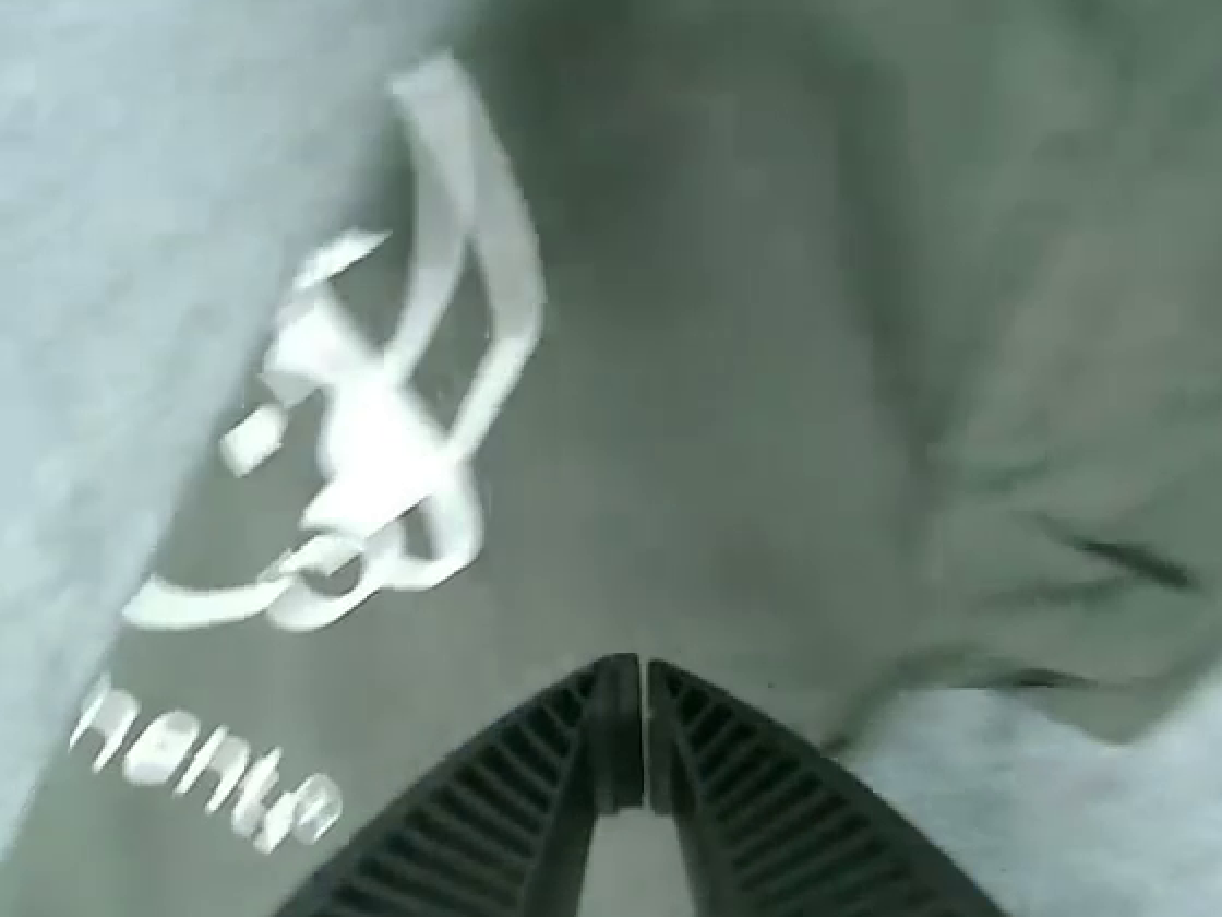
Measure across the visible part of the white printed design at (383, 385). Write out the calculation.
Real size ≈ 5.2 cm
Edges: (276, 332), (485, 437)
Size in the image = √((485 − 276)² + (437 − 332)²) = 234 px
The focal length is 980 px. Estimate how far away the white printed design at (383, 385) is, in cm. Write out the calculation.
Depth = focal length × real size / size in the image = 980 × 5.2 / 234 = 21.8 cm
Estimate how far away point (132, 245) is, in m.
0.219
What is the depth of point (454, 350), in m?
0.215
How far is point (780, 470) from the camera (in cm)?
21.2
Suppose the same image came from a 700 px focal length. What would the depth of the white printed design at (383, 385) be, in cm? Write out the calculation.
Depth = focal length × real size / size in the image = 700 × 5.2 / 234 = 15.6 cm
